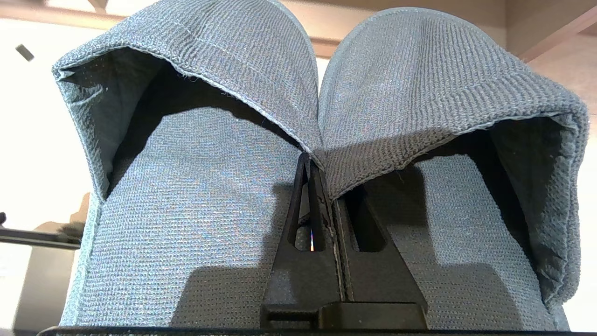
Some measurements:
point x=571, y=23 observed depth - 0.49 m.
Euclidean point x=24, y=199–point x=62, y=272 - 0.37 m.
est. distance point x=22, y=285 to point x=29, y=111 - 0.44 m.
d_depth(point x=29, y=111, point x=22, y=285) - 0.27 m.
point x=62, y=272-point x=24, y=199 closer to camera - Point x=62, y=272.
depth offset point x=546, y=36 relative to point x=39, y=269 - 0.20 m.
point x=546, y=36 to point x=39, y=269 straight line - 0.82 m.
